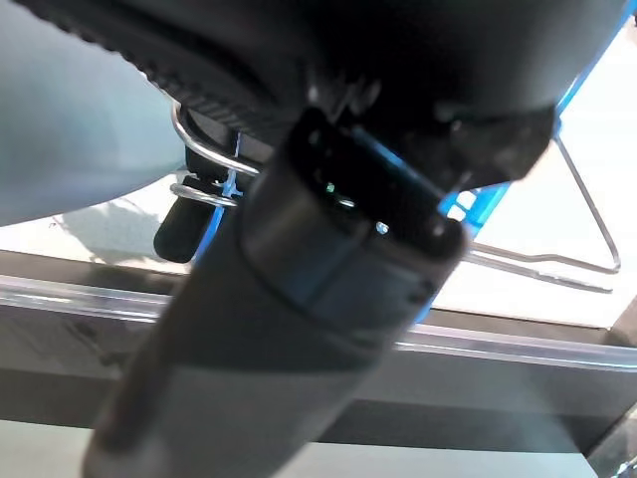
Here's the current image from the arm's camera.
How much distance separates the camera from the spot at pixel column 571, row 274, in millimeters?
567 mm
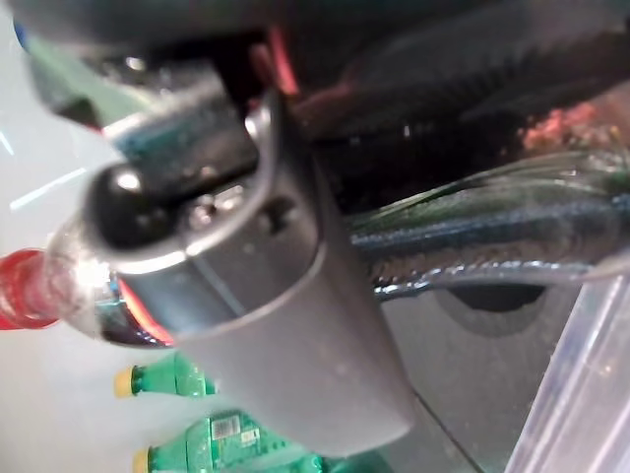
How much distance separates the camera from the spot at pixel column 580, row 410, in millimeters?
270 mm
